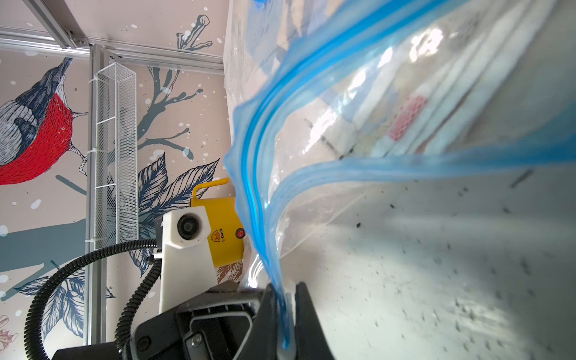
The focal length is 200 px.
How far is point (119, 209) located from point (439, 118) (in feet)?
2.214

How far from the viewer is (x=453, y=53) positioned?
0.239 feet

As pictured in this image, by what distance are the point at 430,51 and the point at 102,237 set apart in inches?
27.21

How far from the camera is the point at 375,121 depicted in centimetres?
10.8

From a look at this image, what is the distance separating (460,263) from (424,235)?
0.016m

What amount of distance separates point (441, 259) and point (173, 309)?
0.557 feet

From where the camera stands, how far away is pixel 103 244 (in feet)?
1.646

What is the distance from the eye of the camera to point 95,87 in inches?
21.36

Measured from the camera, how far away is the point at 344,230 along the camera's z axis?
150mm

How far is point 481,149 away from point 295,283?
0.221 metres

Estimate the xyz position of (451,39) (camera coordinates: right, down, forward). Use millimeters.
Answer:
(60, -47, 73)

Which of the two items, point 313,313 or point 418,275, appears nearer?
point 313,313

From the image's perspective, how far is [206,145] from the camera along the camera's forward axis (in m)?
0.688

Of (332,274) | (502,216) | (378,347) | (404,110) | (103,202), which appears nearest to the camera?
(502,216)

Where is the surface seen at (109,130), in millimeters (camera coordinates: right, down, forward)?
(-472, -119, 540)

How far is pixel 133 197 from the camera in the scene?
21.20 inches

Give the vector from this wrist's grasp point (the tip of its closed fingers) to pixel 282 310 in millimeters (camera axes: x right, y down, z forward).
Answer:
(-2, 2, -9)

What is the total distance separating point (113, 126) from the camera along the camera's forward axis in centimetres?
54.0

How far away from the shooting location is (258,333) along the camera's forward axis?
65 millimetres

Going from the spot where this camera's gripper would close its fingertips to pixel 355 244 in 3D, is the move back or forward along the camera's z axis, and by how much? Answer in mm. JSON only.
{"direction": "forward", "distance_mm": 45}

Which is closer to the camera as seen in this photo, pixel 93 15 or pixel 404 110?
pixel 404 110

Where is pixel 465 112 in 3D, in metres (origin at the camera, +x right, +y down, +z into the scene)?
(0.065, -0.022, 0.073)

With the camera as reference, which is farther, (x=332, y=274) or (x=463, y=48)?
(x=332, y=274)

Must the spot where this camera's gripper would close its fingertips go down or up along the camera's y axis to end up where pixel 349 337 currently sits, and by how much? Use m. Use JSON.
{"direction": "down", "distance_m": 0.063}

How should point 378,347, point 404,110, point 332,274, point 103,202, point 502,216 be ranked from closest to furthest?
point 502,216
point 404,110
point 378,347
point 332,274
point 103,202

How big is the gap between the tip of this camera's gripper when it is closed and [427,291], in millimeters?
67

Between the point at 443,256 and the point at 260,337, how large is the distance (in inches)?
3.27
